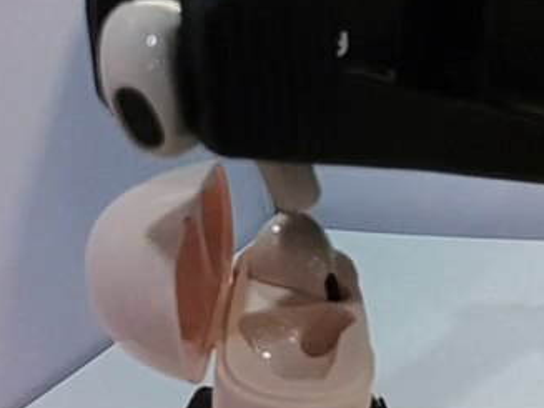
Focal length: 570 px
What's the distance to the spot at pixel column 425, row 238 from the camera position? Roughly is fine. 36 inches.
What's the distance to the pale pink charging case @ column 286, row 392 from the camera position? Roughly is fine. 3 inches.
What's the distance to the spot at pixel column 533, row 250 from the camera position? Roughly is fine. 31 inches.
